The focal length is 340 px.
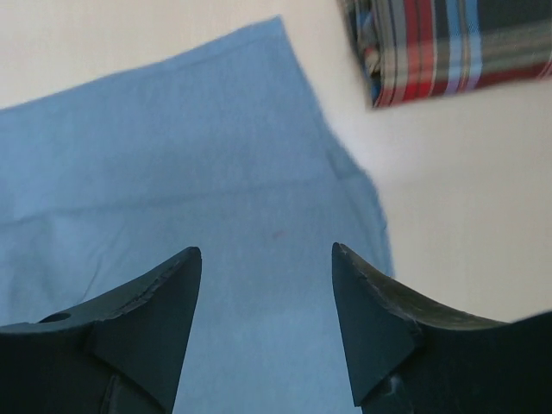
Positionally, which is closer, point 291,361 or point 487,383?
point 487,383

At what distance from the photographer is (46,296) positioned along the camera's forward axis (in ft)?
0.826

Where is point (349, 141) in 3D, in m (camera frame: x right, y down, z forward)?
(0.053, -0.050, 0.250)

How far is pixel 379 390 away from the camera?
0.081 metres

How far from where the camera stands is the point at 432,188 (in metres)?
0.257

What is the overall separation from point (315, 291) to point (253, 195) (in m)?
0.088

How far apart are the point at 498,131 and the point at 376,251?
129 millimetres

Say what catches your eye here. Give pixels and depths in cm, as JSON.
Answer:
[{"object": "cloth", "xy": [173, 191], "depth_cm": 24.8}, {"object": "plaid shirt", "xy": [440, 44], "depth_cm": 21.3}]

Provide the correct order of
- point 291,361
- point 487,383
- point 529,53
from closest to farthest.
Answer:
point 487,383 → point 529,53 → point 291,361

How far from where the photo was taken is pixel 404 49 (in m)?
0.213

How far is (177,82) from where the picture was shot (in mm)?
239

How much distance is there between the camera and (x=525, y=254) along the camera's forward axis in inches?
10.52

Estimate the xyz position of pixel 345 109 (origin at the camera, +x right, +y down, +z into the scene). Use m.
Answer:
(0.049, -0.072, 0.247)

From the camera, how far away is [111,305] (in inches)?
3.27

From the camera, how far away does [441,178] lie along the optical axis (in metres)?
0.257

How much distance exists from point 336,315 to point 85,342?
0.228 m

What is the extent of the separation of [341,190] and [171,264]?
0.163 m

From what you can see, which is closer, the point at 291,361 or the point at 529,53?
the point at 529,53
